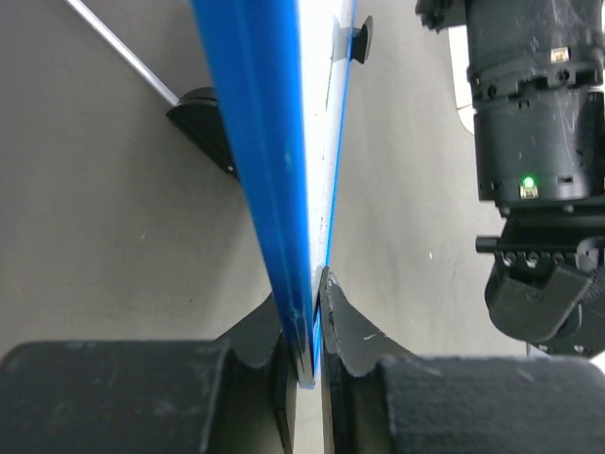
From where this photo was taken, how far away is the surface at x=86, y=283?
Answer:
152 millimetres
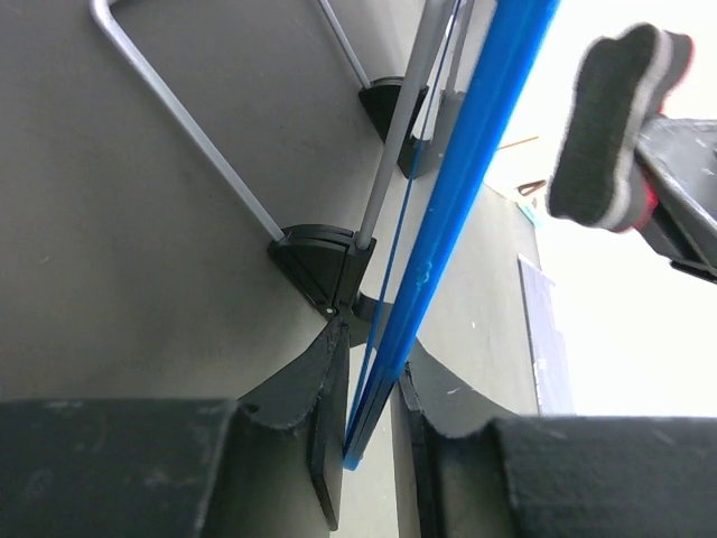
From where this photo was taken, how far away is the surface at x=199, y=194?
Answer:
155 millimetres
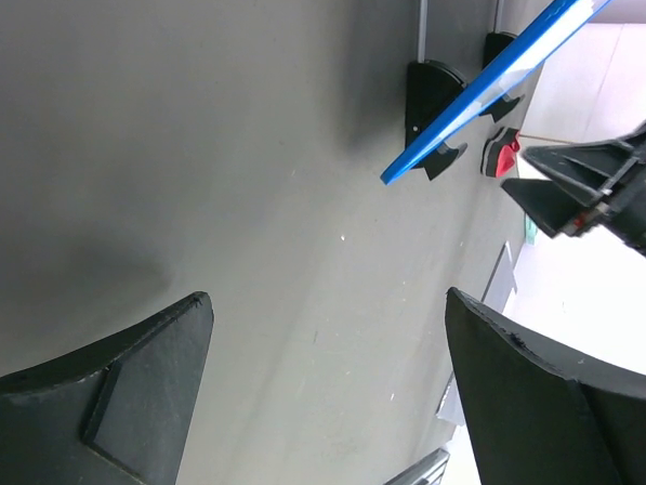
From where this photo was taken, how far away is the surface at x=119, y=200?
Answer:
129 millimetres
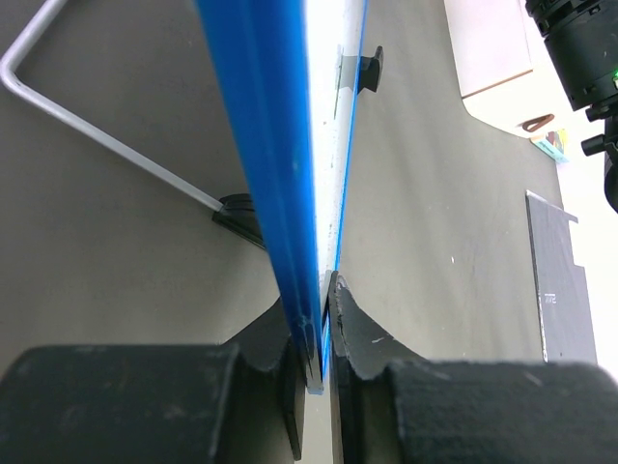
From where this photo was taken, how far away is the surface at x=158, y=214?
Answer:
169 millimetres
